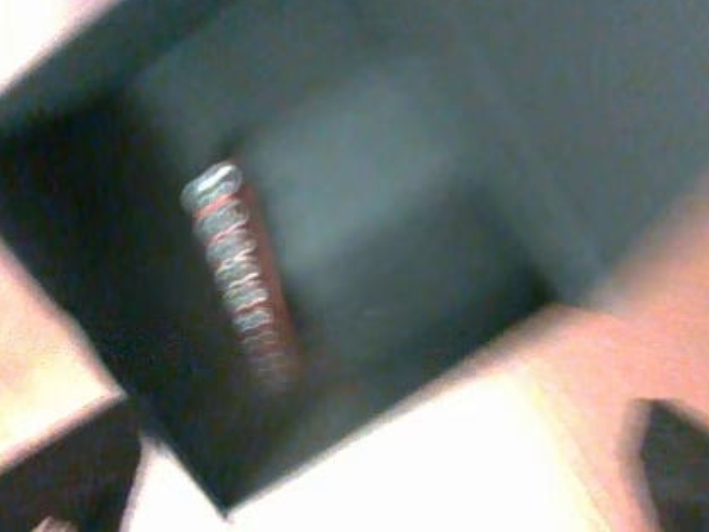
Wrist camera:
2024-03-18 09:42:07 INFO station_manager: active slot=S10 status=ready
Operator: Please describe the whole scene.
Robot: A dark, open box-like container sits tilted across the view, with a narrow reddish item with a row of shiny, clear bumps inside it. The surroundings are blurry, with bright white and pinkish-tan areas. Dark shapes show at the lower left and lower right edges.
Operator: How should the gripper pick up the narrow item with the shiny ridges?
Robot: Close gently on its two long sides, keeping the fingers clear of the walls around it.
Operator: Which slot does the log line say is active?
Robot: The active slot is S10.
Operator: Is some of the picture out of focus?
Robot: Yes, much of it is blurry.
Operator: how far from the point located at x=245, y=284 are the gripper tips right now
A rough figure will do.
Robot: The gap is 7 inches.
